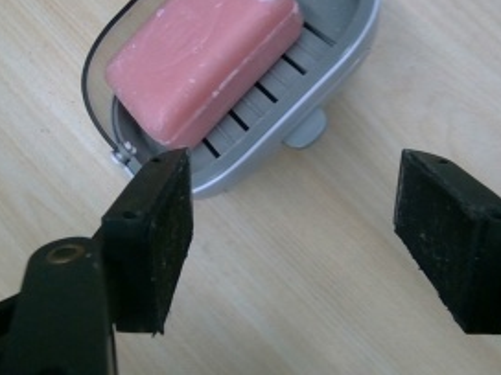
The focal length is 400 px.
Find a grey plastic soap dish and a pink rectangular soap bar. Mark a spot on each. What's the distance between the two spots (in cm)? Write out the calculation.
Grey plastic soap dish: pixel (277, 118), depth ≈ 16.3 cm
Pink rectangular soap bar: pixel (221, 30), depth ≈ 16.3 cm
Difference in the image plane ≈ 4.2 cm
Depth difference = 16.3 - 16.3 = 0.0 cm
Total distance = √(difference in the image plane² + depth difference²) = √(4.2² + 0.0²) = 4.2 cm
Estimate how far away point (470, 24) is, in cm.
20.3
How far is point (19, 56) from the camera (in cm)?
23.0
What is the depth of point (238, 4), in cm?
16.3
